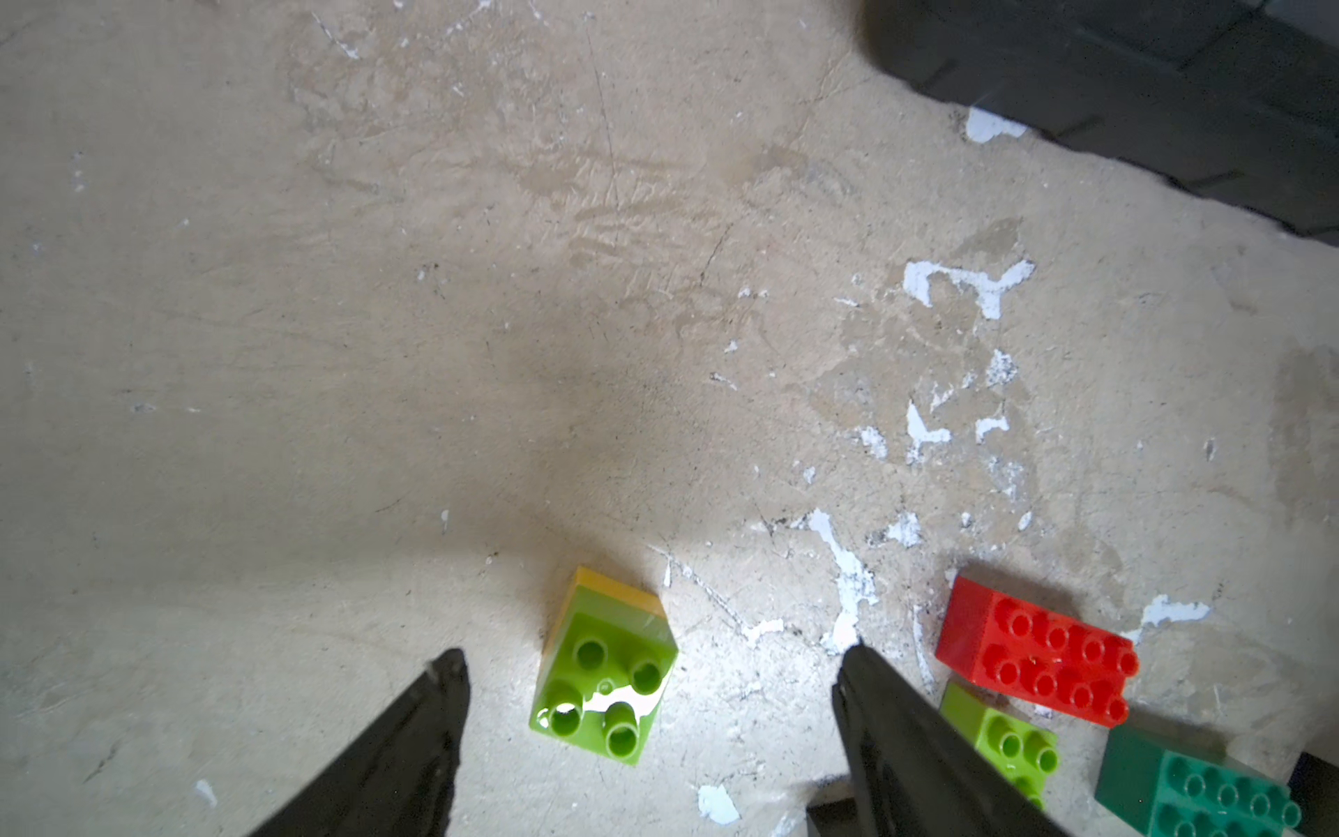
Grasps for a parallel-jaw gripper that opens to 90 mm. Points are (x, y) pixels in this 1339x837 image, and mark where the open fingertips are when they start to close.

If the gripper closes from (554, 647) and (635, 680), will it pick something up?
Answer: No

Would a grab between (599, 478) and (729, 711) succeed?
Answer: No

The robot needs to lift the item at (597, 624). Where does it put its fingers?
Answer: [[522, 613], [679, 670]]

